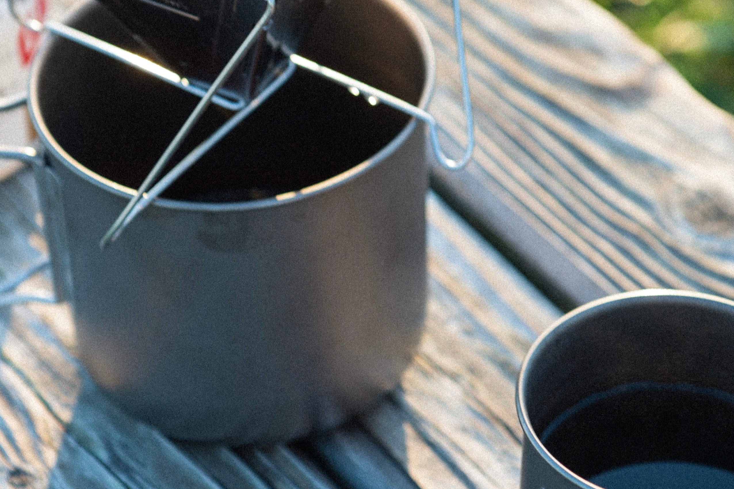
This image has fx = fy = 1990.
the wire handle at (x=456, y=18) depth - 514 mm
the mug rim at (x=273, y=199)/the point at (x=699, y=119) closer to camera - the mug rim at (x=273, y=199)
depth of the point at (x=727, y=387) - 478 mm
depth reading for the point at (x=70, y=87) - 544 mm
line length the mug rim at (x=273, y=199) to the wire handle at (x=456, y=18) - 77 mm
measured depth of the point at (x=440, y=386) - 554 mm
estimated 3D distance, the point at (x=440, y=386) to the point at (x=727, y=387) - 99 mm
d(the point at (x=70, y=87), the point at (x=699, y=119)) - 197 mm
